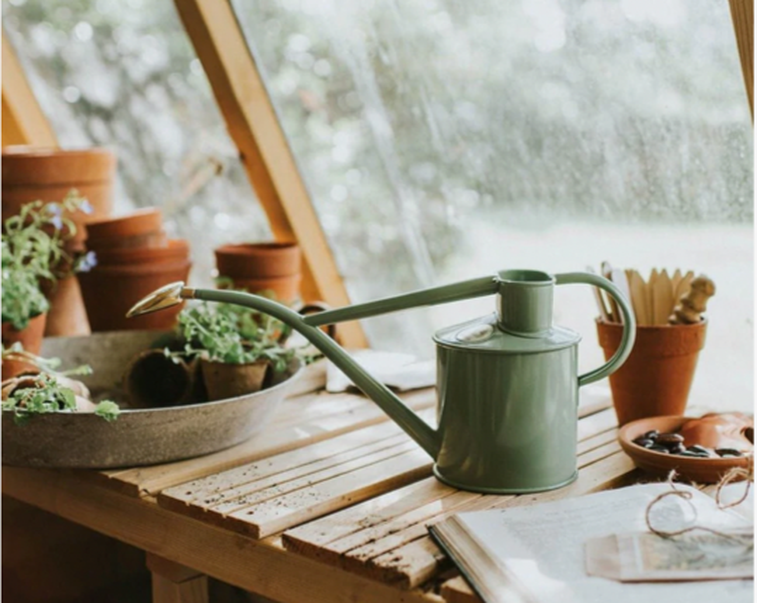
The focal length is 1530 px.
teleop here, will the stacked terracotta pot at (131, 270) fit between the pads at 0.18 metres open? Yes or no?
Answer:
yes
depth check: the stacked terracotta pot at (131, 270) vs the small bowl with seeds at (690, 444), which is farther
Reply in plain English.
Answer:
Depth comparison of the stacked terracotta pot at (131, 270) and the small bowl with seeds at (690, 444): the farther is the stacked terracotta pot.
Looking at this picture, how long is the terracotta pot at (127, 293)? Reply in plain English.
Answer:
The length of the terracotta pot at (127, 293) is about 0.11 metres.
